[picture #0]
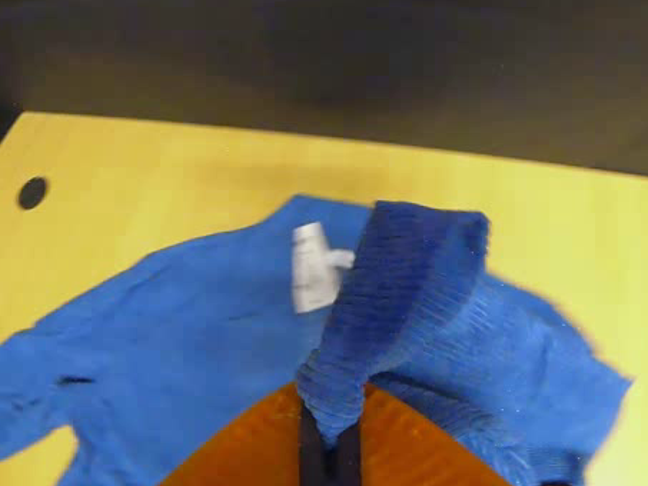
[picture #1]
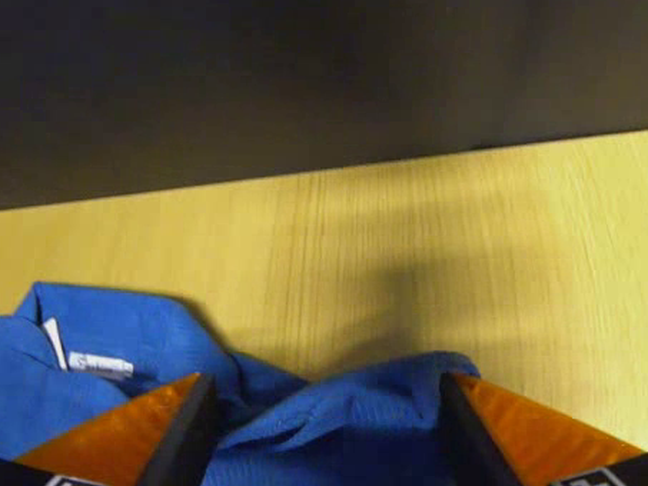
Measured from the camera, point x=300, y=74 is 7.3 inches away.
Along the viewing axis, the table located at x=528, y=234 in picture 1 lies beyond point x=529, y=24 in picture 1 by 3.4 inches.
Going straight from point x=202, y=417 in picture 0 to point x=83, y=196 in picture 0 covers 12.3 inches.
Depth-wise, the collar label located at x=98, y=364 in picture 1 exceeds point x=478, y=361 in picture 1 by 1.6 inches.
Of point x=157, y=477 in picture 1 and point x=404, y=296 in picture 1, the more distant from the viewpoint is point x=404, y=296 in picture 1.
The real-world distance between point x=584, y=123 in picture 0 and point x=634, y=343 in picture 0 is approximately 8.9 inches.
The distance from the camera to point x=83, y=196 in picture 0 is 18.4 inches.
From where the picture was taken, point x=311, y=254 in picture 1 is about 10.4 inches away.
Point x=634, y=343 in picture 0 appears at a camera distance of 12.9 inches.
